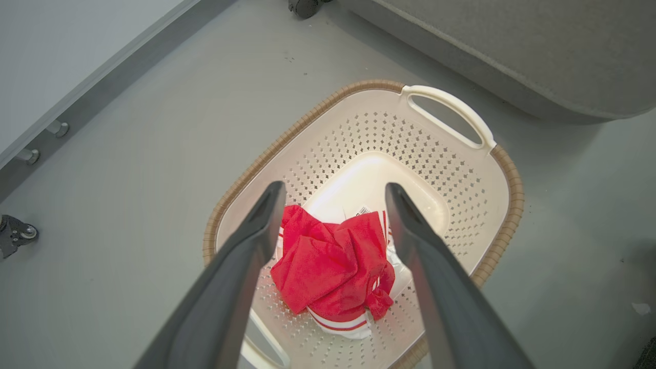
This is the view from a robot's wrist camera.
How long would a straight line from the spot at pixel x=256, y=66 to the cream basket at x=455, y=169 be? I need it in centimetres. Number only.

44.1

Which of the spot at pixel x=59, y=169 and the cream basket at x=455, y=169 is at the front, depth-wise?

cream basket at x=455, y=169

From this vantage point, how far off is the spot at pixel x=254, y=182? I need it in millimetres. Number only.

281

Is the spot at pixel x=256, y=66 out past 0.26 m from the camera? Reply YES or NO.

YES

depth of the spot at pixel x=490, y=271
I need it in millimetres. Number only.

210

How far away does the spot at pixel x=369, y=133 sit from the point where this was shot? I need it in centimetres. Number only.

36.8

